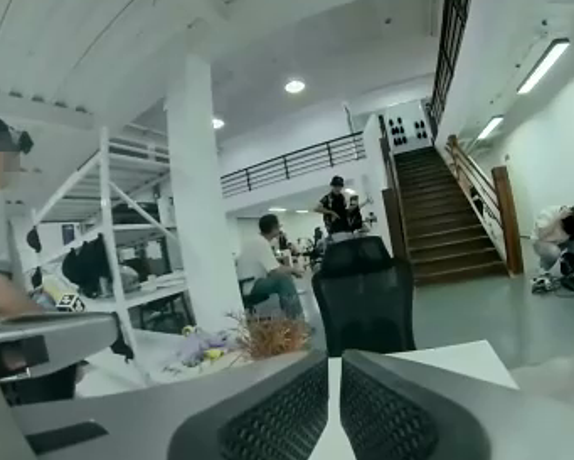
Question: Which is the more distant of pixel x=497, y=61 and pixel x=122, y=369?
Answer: Between pixel x=497, y=61 and pixel x=122, y=369, the more distant from the lens is pixel x=497, y=61.

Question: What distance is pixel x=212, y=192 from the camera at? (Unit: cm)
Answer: Relative to the camera, pixel x=212, y=192 sits at a depth of 169cm.

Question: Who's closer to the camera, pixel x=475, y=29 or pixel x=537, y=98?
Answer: Depth-wise, of pixel x=475, y=29 and pixel x=537, y=98, the nearer is pixel x=475, y=29.

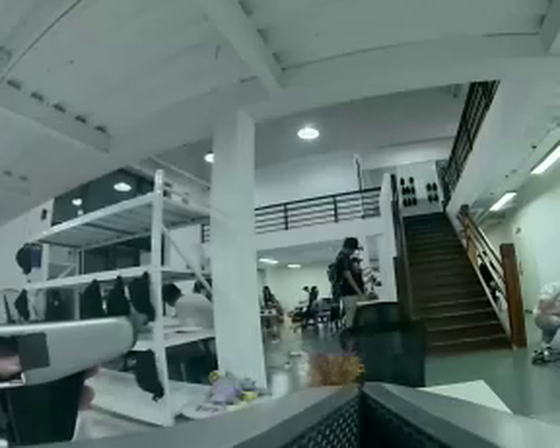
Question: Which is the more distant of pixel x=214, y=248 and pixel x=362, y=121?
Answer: Between pixel x=214, y=248 and pixel x=362, y=121, the more distant from the lens is pixel x=362, y=121.

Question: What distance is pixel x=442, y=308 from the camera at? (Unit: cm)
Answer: Relative to the camera, pixel x=442, y=308 sits at a depth of 355cm.

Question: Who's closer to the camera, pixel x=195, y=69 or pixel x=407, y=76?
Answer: Depth-wise, of pixel x=195, y=69 and pixel x=407, y=76, the nearer is pixel x=407, y=76.

